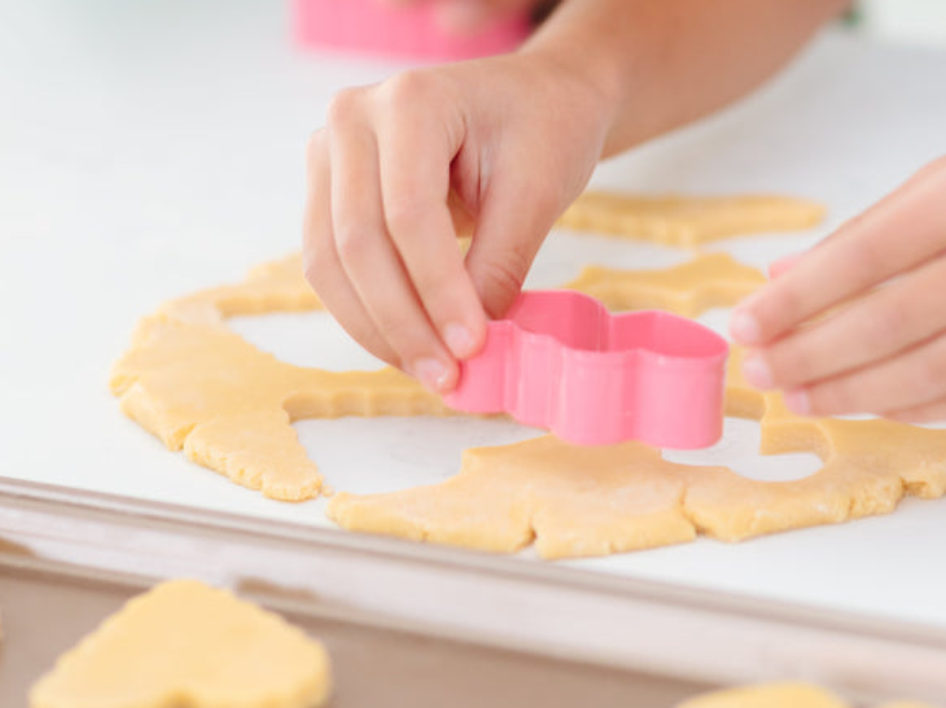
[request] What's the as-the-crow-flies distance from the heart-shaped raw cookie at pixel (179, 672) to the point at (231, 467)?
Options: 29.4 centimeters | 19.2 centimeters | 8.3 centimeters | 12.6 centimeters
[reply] 12.6 centimeters
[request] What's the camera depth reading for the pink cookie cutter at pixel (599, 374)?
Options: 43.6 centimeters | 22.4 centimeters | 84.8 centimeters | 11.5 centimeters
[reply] 84.8 centimeters
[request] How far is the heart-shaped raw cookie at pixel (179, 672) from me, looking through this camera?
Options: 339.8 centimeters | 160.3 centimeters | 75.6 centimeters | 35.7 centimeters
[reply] 75.6 centimeters
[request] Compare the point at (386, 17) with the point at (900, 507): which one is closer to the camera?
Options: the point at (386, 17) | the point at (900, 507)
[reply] the point at (900, 507)
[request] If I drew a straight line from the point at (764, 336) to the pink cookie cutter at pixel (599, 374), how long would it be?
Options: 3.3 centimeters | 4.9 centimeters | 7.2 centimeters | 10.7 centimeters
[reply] 4.9 centimeters
